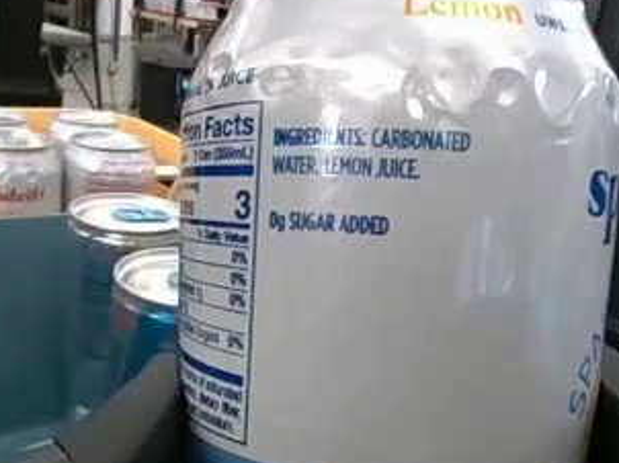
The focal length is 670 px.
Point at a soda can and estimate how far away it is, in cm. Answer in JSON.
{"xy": [406, 273], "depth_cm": 7.1}
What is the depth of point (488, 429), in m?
0.073
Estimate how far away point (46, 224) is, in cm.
31.7
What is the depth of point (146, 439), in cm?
7.7
